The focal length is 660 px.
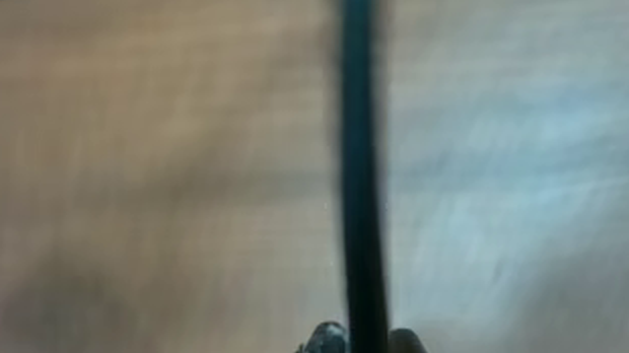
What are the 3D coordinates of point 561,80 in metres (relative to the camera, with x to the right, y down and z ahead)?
(0.097, -0.038, 0.249)

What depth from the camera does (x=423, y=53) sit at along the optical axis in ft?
0.884

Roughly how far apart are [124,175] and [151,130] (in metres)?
0.024

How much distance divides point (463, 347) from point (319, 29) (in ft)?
0.476

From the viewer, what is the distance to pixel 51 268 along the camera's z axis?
32.0 centimetres

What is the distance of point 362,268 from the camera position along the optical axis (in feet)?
0.877

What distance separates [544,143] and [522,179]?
0.66 inches

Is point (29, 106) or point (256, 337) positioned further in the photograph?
point (29, 106)

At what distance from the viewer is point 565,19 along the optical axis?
0.822 ft

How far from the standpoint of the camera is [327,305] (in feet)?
0.891

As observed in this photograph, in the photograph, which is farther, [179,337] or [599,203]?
[179,337]

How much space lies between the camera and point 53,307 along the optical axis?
317mm

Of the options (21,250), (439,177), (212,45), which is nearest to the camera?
(439,177)

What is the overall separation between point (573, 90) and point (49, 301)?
0.812ft

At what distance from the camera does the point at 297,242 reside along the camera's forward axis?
27.9cm

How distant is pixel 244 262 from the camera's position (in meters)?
0.286

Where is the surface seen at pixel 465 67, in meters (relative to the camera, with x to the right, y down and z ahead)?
(0.062, -0.044, 0.263)

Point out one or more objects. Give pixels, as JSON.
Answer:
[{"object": "thin black cable", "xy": [362, 61]}]
